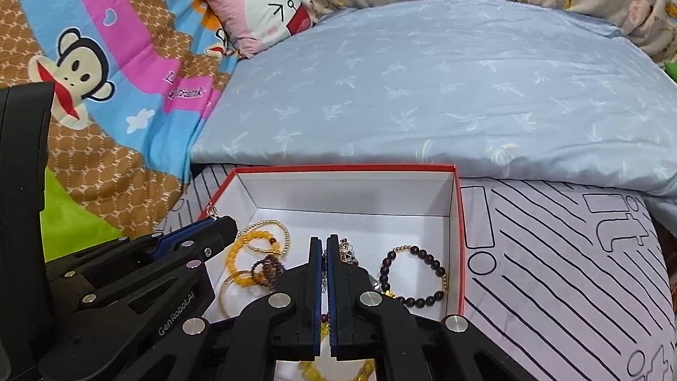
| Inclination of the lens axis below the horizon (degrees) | 44 |
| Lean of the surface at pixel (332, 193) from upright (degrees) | 4 |
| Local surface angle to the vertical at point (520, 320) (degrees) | 90 |
